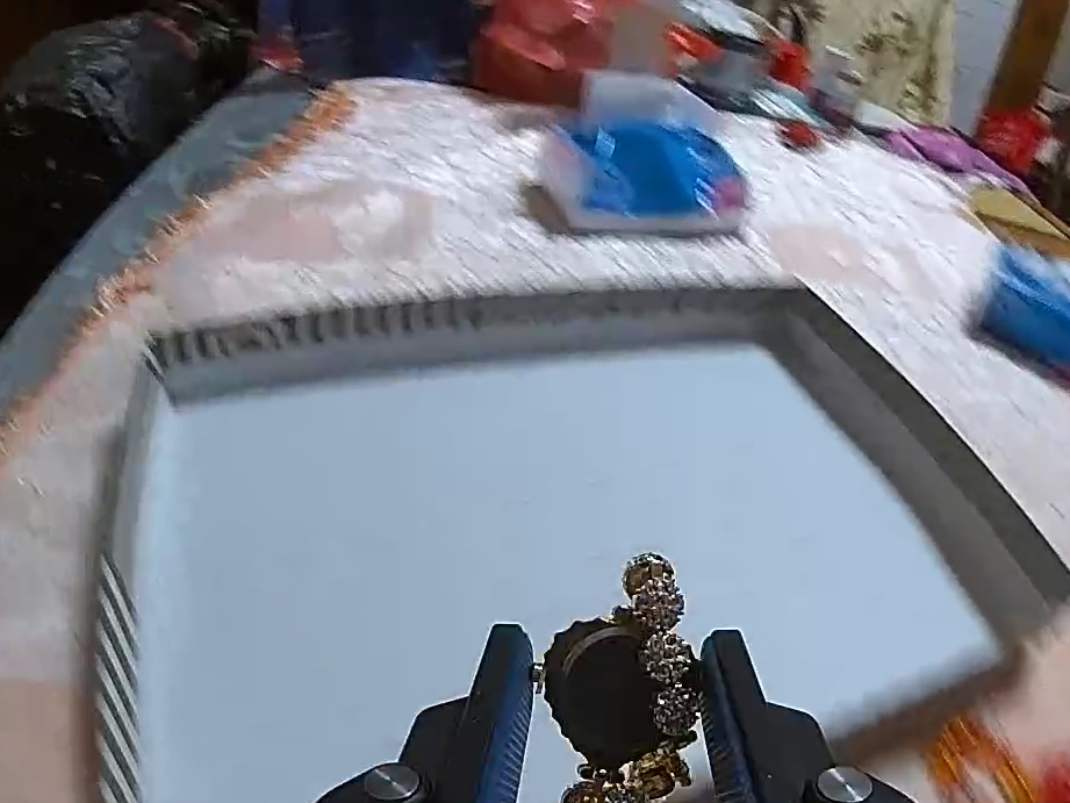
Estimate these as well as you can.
Q: Going by the photo, to move the white tray at column 340, row 495 to where the dark round disc is, would you go right or left?
A: Right.
Q: Depth check: is the dark round disc closer to or farther from the camera than the white tray at column 340, row 495 is? Answer closer or farther.
A: Closer.
Q: From the white tray at column 340, row 495, which vertical direction in the image leads to the dark round disc? Say up or down.
A: Down.
